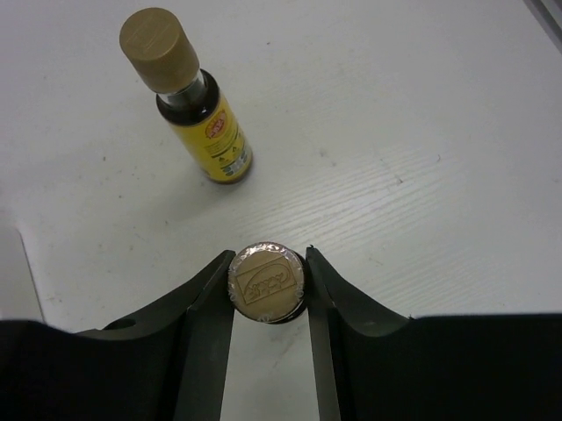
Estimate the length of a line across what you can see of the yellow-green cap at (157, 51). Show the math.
Real size ≈ 2.7 cm
Endpoints: (134, 67), (185, 33)
Size in pixels = √((185 - 134)² + (67 - 33)²) = 61 px
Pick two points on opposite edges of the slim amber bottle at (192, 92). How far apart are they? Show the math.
Real size ≈ 3.5 cm
Endpoints: (160, 112), (214, 80)
Size in pixels = √((214 - 160)² + (112 - 80)²) = 63 px
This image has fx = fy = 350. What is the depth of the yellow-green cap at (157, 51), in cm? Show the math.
Distance from the camera = focal length × real size / size in pixels = 350 × 2.7 / 61 = 15.5 cm
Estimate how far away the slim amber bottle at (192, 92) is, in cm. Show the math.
Distance from the camera = focal length × real size / size in pixels = 350 × 3.5 / 63 = 19.4 cm
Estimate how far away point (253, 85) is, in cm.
31.2
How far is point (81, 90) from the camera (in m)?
0.32
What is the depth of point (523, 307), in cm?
25.2
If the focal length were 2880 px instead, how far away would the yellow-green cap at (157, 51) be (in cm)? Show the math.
Distance from the camera = focal length × real size / size in pixels = 2880 × 2.7 / 61 = 127.5 cm
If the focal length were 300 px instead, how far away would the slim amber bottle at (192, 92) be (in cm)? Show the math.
Distance from the camera = focal length × real size / size in pixels = 300 × 3.5 / 63 = 16.7 cm
